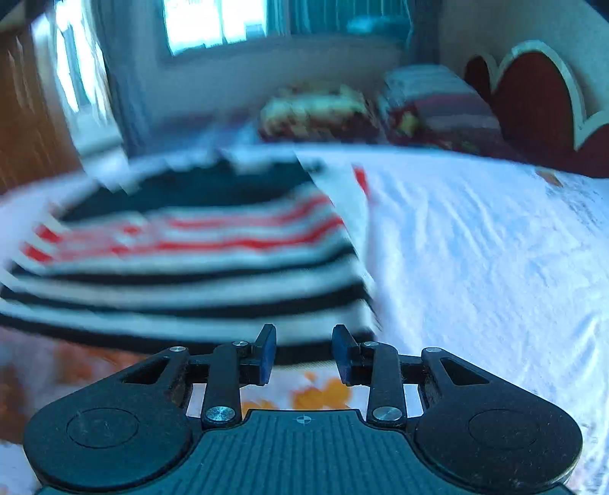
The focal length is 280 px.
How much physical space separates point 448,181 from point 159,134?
5.212 feet

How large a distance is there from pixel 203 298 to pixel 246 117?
4.808 feet

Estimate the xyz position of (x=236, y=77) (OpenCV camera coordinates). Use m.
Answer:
(-0.417, -1.111, 1.414)

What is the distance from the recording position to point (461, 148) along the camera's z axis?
998 mm

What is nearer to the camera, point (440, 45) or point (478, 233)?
point (478, 233)

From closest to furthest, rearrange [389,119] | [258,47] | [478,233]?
[478,233] → [389,119] → [258,47]

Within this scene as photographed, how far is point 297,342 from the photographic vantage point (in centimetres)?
18.7

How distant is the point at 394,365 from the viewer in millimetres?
78

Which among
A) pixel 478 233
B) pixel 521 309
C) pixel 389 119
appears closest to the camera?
pixel 521 309

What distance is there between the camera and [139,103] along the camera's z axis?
1.390 m

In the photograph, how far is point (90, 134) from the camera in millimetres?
2631

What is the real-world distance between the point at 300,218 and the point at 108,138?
377.9 cm

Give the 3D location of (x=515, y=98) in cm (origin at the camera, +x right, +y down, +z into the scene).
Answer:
(101.5, -79.6, 92.1)

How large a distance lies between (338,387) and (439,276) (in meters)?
0.133

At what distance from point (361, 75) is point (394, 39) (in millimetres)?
355

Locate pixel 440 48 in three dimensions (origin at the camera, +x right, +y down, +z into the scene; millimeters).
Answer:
(819, -1299, 1217)

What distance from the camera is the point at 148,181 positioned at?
365 mm

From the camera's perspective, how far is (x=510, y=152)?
99.1cm

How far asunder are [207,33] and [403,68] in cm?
120.8

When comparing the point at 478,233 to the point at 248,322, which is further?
the point at 478,233

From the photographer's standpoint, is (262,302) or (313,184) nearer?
(262,302)

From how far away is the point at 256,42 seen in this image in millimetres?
1281

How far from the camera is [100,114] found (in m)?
2.519
